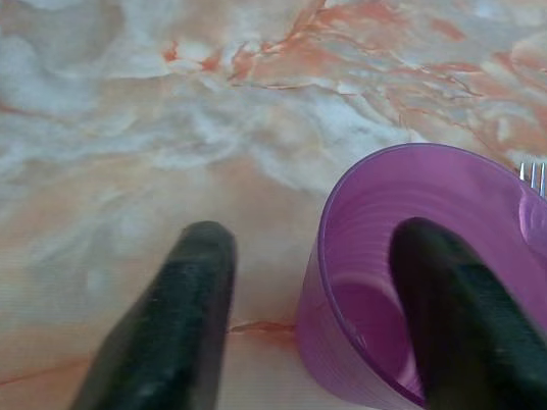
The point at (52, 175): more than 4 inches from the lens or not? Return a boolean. True
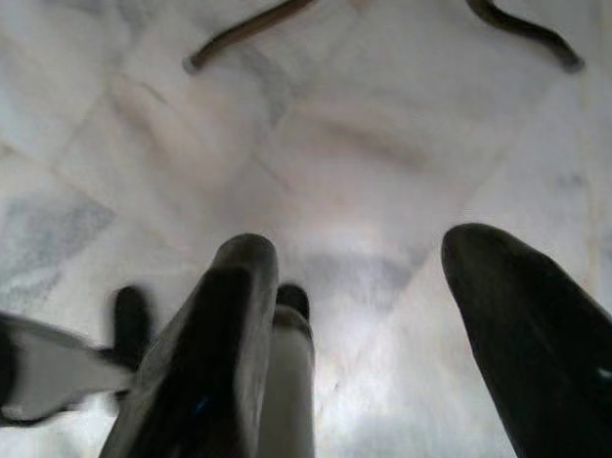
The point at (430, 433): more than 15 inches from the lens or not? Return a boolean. True
